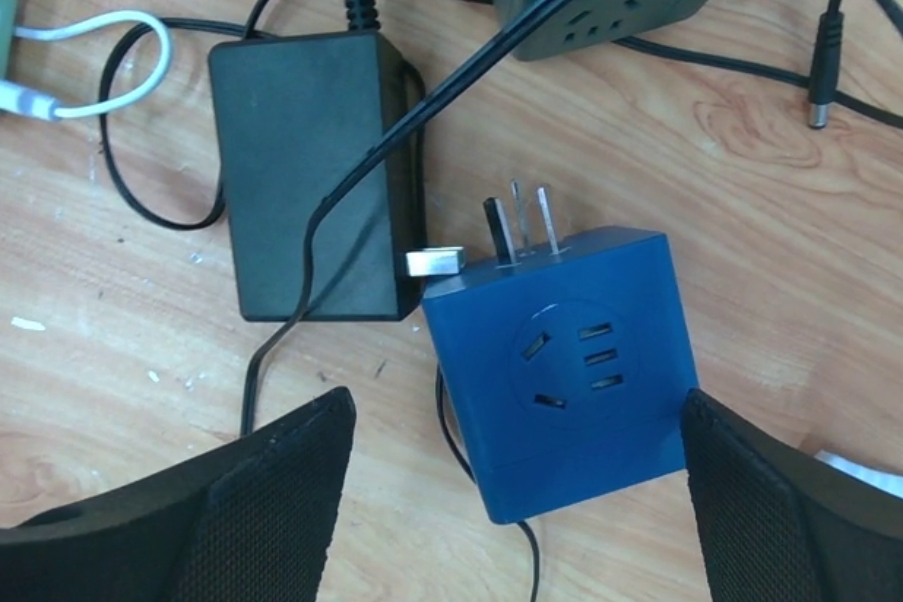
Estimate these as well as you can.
If the image were flipped vertically, which would be further left, the black adapter @ column 311, row 92 or the blue cube socket @ column 557, row 326?
Answer:
The black adapter.
After swapping the positions of the black adapter @ column 311, row 92 and the blue cube socket @ column 557, row 326 in an editor, which side of the blue cube socket @ column 557, row 326 is the black adapter @ column 311, row 92 on, left or right?
Answer:
Right.
If a printer prints this photo starting from its bottom edge, which of the blue cube socket @ column 557, row 326 or the black adapter @ column 311, row 92 gets printed first?
Answer:
The blue cube socket.
